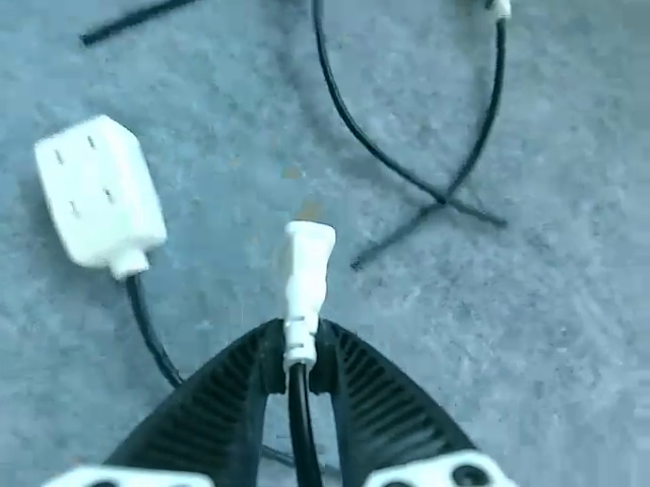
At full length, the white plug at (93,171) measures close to 0.06 meters.
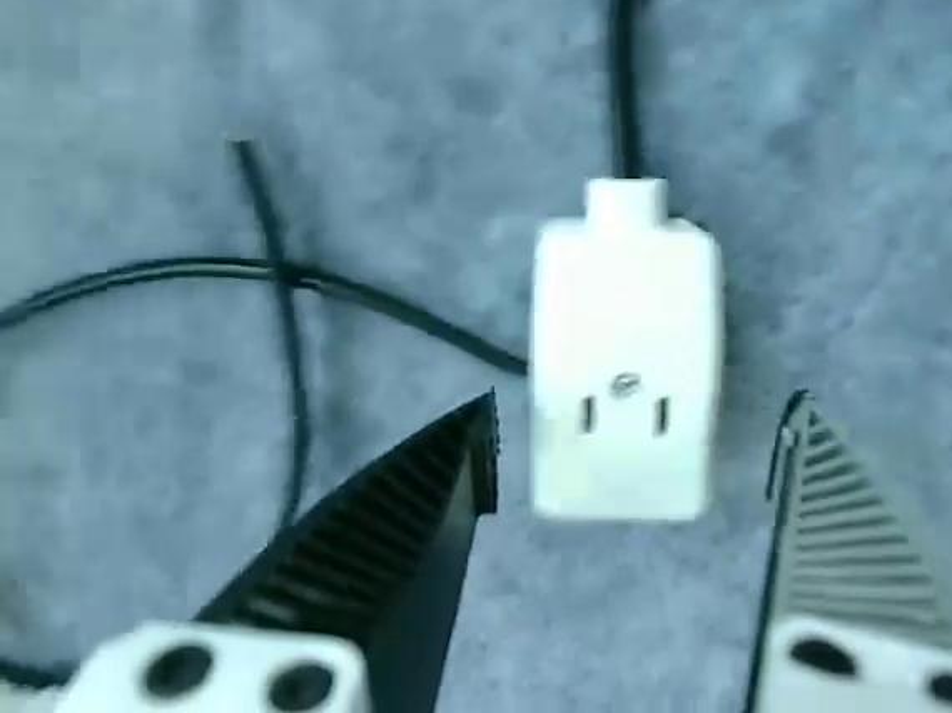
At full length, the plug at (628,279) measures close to 0.05 meters.
